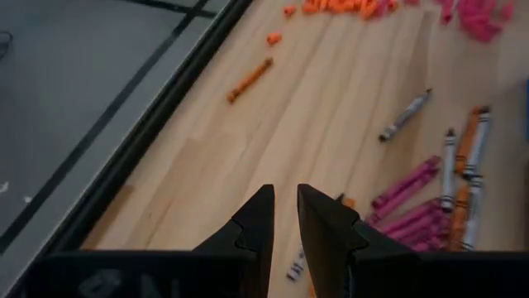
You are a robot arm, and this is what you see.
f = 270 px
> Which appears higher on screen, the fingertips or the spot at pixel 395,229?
In the frame, the fingertips appear higher than the spot at pixel 395,229.
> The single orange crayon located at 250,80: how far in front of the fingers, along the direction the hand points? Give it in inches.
Estimated 9.9 inches.
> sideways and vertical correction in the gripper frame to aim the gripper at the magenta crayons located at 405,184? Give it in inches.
The in-plane displacement from the gripper axis to the magenta crayons located at 405,184 amounts to 4.8 inches to the right and 2.3 inches down.
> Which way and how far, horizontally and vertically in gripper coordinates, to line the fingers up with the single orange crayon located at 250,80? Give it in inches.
To center the single orange crayon located at 250,80 on the tool axis, the gripper moves 1.2 inches to the left and 0.9 inches up.
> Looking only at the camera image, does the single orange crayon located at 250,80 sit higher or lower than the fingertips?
The single orange crayon located at 250,80 is higher in the camera image.
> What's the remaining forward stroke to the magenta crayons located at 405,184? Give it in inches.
Looks like 5.1 inches.
